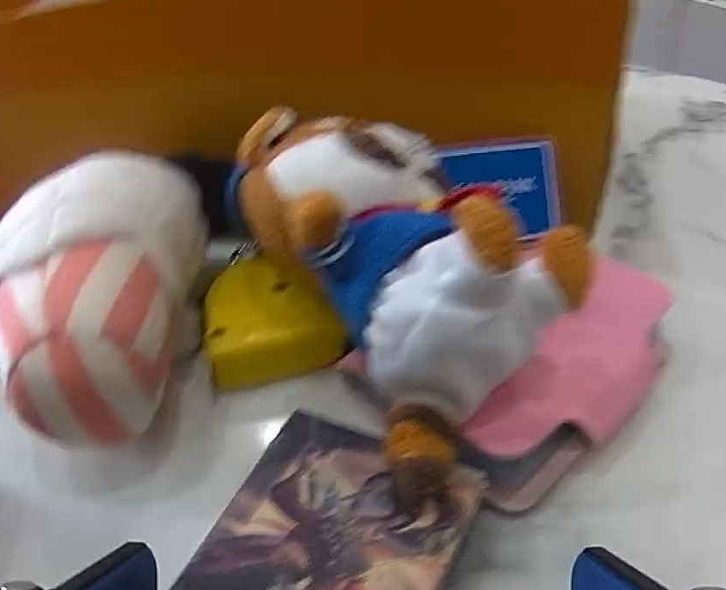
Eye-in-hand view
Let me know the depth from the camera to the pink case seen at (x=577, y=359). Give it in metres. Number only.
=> 0.189
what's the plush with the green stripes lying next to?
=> the stripes are pink, not green; it's beside the yellow thing
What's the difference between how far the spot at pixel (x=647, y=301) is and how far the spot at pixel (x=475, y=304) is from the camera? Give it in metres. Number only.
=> 0.062
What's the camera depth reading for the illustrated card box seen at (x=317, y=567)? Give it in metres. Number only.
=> 0.139
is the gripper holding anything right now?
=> no, its jaws are open and there's nothing between the tips.
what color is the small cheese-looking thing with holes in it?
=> yellow
